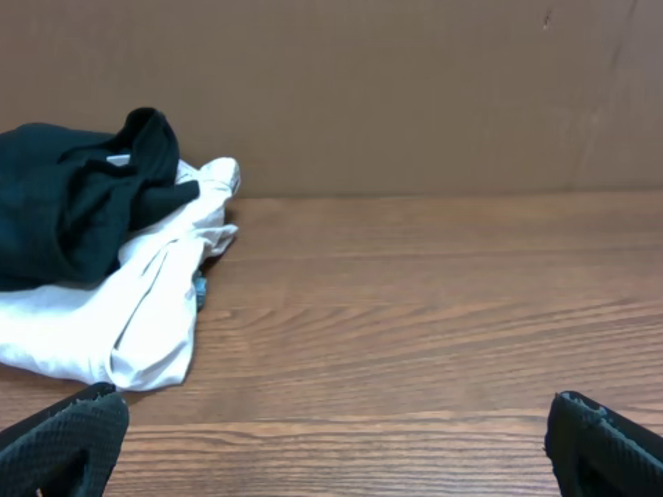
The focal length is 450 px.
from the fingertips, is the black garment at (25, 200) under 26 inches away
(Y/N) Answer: Y
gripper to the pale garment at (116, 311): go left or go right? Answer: Going by the photo, left.
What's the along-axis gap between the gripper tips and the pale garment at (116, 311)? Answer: Approximately 20.5 centimetres.
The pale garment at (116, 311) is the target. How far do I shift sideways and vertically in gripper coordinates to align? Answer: To center the pale garment at (116, 311) on the tool axis, the gripper moves 16.3 centimetres left and 11.4 centimetres down.
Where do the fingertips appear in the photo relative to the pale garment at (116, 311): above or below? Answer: The fingertips appear below the pale garment at (116, 311) in the photo.
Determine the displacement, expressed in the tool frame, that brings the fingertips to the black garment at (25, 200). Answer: You'd move 21.3 centimetres left, 3.2 centimetres down and 21.7 centimetres forward.
